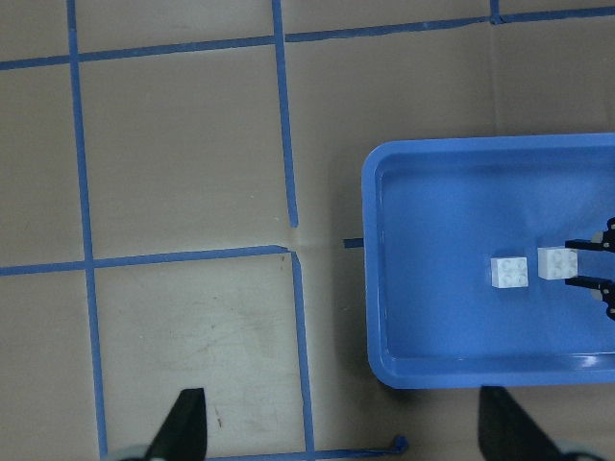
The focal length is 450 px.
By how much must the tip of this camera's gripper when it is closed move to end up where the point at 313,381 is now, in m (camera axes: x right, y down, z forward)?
(-0.008, 0.114, 0.351)

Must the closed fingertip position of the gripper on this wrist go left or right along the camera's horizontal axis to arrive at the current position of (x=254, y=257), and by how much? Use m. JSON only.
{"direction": "left", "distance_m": 0.077}

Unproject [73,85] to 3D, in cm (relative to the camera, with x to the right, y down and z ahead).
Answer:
(-27.6, -17.1, 51.9)

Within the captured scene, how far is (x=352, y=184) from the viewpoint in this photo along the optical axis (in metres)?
0.510

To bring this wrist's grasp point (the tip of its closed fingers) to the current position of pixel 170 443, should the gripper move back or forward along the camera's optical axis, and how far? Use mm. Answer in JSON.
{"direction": "back", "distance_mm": 48}

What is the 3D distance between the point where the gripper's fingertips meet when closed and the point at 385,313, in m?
0.355

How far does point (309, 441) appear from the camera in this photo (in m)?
0.511

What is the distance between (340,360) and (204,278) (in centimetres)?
18.3

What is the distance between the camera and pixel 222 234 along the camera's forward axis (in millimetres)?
514

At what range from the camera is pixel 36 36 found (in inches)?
20.45

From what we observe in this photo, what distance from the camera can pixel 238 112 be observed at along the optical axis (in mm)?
513

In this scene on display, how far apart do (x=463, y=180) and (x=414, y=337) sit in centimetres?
18.7

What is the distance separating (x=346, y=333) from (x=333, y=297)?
0.145 ft

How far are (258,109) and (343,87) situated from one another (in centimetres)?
10.1

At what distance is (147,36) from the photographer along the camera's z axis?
51.6cm

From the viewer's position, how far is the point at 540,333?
502 mm

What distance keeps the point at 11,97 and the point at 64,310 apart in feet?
0.847

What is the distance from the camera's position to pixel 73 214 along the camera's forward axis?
1.703 ft

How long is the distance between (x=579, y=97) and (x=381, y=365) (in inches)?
14.72

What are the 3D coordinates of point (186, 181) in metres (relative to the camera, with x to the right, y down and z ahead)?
(-0.142, -0.060, 0.515)

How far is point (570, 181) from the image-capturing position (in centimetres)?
50.1

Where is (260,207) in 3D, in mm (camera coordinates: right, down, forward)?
(-56, -28, 513)
